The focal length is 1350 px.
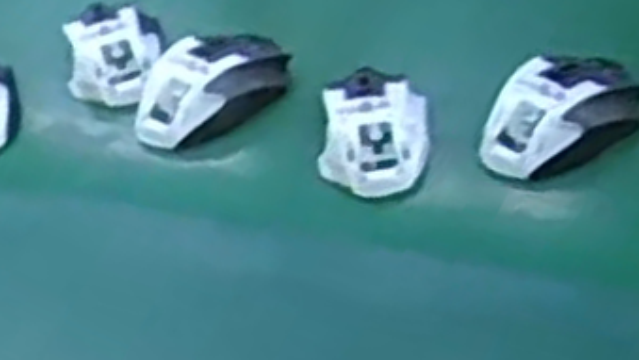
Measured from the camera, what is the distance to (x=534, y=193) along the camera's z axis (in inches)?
31.46

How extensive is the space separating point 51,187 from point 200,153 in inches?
4.03

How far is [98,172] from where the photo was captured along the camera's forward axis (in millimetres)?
885

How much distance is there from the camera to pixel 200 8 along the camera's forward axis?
122.1 centimetres

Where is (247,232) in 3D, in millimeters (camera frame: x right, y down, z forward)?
(-45, 33, 852)

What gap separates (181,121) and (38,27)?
495 mm

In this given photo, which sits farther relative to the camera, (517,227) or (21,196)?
(21,196)

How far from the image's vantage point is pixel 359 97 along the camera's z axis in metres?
0.83

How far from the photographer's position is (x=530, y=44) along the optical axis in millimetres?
1068

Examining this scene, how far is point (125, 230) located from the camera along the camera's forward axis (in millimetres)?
875

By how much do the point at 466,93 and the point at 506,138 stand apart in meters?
0.29

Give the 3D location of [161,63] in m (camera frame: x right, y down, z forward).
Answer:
(-0.105, -0.078, 0.906)

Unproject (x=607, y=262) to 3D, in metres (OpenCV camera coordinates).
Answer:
(0.165, 0.048, 0.766)

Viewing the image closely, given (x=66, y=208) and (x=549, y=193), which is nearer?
(x=549, y=193)

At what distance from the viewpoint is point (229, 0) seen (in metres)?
1.20

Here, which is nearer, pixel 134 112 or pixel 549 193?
pixel 549 193

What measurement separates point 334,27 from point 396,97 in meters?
0.32

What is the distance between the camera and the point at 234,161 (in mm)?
856

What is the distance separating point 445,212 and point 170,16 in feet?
1.70

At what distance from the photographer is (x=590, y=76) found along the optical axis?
0.84 m

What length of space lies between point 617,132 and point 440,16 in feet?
1.02
